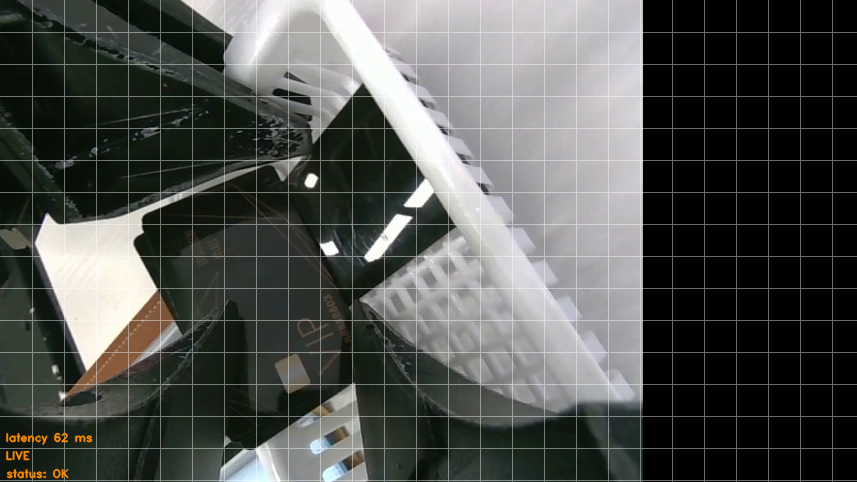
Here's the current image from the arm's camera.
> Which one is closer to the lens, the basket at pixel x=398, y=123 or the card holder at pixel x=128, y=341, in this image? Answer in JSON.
{"result": "basket"}
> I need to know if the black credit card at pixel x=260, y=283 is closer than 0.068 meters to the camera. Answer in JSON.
{"result": false}
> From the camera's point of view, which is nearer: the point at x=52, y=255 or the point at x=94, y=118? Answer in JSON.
{"result": "point at x=94, y=118"}
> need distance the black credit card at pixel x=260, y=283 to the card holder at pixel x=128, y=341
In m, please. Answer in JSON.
{"result_m": 0.072}
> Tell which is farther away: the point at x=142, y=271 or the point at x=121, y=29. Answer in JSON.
{"result": "point at x=142, y=271"}
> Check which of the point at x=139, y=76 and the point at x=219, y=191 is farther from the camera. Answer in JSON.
{"result": "point at x=219, y=191"}
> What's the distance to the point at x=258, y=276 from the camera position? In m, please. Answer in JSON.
{"result_m": 0.143}
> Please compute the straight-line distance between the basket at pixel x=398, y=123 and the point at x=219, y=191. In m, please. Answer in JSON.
{"result_m": 0.075}
